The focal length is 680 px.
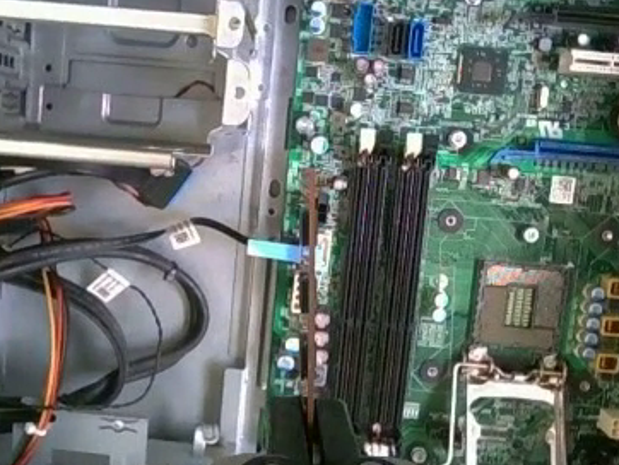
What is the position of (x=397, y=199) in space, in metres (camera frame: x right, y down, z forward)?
(0.041, -0.016, 0.320)

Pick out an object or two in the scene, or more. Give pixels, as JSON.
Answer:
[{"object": "orange cables", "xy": [55, 342]}]

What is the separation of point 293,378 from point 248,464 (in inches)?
8.69

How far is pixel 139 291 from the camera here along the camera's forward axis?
32.9 cm

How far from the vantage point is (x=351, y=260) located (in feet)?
1.066

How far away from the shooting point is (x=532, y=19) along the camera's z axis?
316mm

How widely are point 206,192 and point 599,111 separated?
192 mm

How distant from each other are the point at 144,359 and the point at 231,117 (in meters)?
0.193

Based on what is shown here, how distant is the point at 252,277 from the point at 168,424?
3.56 inches

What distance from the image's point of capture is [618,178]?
33.0 cm

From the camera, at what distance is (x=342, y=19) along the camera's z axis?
31.3 cm

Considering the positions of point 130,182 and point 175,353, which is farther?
point 175,353

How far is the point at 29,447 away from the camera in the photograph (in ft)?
0.944

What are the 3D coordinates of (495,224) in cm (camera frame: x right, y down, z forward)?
(8.8, -0.4, 33.1)

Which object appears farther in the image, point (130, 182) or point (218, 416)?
point (218, 416)

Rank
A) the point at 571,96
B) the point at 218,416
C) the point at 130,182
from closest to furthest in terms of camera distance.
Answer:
the point at 130,182 < the point at 571,96 < the point at 218,416

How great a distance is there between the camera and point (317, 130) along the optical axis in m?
0.320

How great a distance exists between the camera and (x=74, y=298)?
0.305 meters
